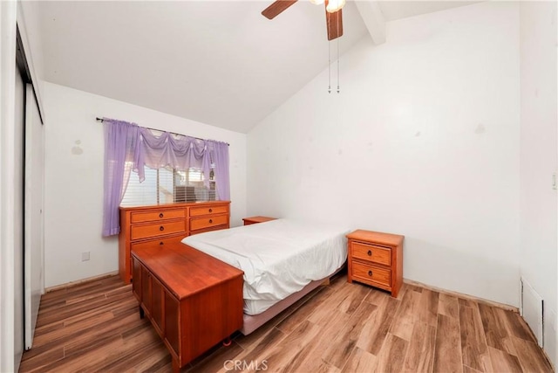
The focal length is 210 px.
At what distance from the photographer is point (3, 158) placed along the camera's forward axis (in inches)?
24.3

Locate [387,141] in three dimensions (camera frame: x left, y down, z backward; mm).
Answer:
(-1347, -562, -2658)

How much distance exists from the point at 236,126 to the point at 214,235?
2407 millimetres

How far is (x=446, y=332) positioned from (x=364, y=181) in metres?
1.69

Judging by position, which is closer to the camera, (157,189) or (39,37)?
(39,37)

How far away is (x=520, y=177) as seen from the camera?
1931mm

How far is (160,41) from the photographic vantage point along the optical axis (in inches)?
89.0

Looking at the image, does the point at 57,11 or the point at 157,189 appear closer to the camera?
the point at 57,11

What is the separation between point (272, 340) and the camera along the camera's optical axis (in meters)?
1.60

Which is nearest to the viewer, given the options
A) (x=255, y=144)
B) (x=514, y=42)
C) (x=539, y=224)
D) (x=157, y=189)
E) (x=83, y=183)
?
(x=539, y=224)

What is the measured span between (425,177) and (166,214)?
3.23 metres

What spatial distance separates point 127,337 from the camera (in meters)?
1.64

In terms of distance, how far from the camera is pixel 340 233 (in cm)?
263

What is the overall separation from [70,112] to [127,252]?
5.77 ft

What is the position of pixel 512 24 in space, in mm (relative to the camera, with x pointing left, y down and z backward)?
(-2168, -1507, -1991)

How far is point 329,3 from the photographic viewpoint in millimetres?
1636

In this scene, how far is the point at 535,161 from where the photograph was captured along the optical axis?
5.46 ft

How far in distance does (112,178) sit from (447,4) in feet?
14.1

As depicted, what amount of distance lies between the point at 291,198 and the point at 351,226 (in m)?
1.13

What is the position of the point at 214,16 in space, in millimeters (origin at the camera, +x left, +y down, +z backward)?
(666, -1742, -2195)

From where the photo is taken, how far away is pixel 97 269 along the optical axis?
2674 mm

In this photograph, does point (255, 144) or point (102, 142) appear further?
point (255, 144)

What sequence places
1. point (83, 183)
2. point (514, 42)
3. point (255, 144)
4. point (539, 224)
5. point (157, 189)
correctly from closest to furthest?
point (539, 224) → point (514, 42) → point (83, 183) → point (157, 189) → point (255, 144)
